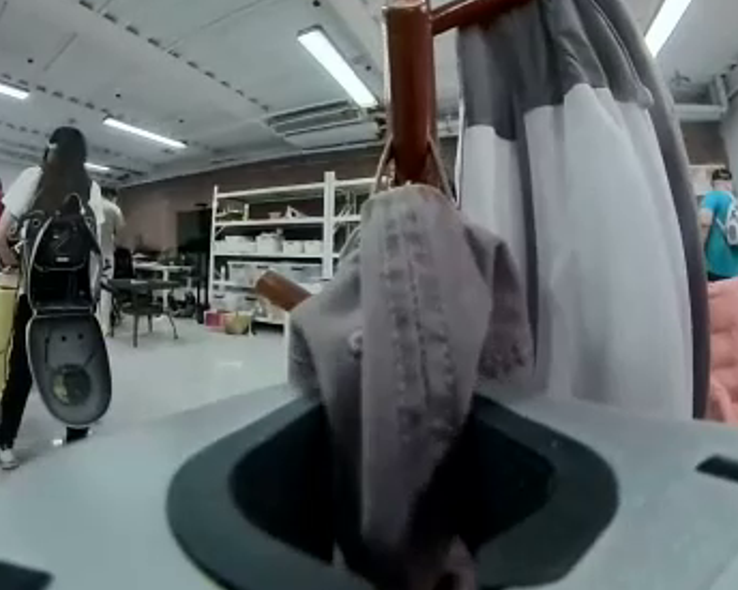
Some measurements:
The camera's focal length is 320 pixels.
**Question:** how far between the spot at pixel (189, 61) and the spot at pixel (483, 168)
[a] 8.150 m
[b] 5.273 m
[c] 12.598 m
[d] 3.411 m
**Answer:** [d]

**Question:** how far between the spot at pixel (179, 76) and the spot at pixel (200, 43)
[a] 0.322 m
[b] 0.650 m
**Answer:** [b]

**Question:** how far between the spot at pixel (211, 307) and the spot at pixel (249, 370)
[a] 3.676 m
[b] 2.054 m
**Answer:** [b]

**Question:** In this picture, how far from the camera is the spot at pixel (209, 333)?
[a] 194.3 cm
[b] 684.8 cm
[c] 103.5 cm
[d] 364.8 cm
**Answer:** [d]

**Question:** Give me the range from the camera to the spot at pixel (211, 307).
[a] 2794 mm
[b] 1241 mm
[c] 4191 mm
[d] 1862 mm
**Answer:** [c]

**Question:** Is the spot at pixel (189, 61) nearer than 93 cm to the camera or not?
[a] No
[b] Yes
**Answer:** [a]

